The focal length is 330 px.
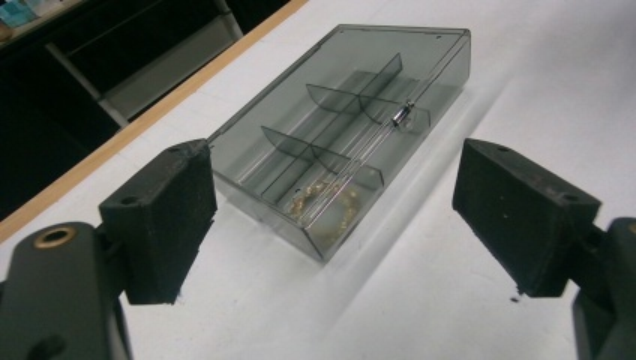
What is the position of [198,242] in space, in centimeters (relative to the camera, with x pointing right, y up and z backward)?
(-3.4, -1.8, -9.3)

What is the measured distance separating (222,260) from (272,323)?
0.063m

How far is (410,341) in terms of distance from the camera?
15.5cm

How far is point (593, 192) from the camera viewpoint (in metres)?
0.172

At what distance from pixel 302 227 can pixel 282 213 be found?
15 mm

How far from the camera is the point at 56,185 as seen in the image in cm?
41.9

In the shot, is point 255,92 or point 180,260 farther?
point 255,92

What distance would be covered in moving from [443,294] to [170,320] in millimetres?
166

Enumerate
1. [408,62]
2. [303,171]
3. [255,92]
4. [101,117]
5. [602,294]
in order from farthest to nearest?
[101,117]
[255,92]
[408,62]
[303,171]
[602,294]

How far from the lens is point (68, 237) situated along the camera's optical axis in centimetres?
6.6

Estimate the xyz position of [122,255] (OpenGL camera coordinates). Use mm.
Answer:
(-42, -16, -69)

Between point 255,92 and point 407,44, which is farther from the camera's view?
point 255,92

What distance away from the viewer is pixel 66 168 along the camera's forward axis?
1.451m

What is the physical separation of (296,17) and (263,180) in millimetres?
324

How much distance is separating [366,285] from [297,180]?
3.72 inches

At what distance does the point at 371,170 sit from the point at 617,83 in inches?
7.05

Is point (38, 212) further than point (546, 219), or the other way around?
point (38, 212)

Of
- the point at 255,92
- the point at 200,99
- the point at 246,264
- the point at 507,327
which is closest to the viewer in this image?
the point at 507,327

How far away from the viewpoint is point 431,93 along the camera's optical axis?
21.0 cm

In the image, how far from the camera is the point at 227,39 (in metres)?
1.728

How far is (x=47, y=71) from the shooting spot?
1.256 metres

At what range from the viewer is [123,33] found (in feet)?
4.582

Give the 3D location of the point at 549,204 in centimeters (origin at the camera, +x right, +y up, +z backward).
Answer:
(5.0, -0.5, -7.0)
